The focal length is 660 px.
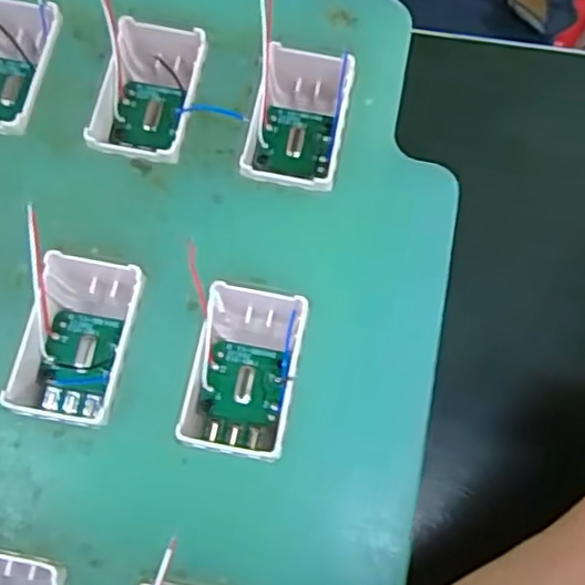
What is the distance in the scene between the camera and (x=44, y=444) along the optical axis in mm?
115

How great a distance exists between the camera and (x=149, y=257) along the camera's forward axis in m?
0.13

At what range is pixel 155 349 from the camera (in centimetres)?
12.3

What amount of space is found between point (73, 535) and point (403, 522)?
0.187ft

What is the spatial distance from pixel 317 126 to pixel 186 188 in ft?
0.11

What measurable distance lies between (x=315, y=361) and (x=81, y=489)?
4.7 centimetres

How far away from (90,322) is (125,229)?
0.02 m

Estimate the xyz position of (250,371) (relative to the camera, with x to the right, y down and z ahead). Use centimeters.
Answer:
(-0.8, 1.6, 12.8)

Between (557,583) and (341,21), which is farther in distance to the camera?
(341,21)

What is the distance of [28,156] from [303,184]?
5.6 cm

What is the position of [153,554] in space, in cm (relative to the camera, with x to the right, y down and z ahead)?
(-2.4, 4.5, 10.8)

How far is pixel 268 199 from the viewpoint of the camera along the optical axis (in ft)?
0.44

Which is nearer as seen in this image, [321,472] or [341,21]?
[321,472]

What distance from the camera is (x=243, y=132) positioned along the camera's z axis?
0.14 metres

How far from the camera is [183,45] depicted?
0.492ft

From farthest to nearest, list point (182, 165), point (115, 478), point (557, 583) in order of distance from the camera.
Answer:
point (182, 165) > point (115, 478) > point (557, 583)

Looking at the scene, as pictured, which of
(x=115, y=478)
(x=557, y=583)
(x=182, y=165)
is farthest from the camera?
(x=182, y=165)

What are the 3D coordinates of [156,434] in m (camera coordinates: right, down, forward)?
(-0.024, 0.026, 0.116)

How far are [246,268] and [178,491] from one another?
44mm

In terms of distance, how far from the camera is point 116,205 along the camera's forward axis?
13.2 centimetres

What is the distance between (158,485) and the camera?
0.11m

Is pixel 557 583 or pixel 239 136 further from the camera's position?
pixel 239 136

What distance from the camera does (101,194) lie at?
132 millimetres
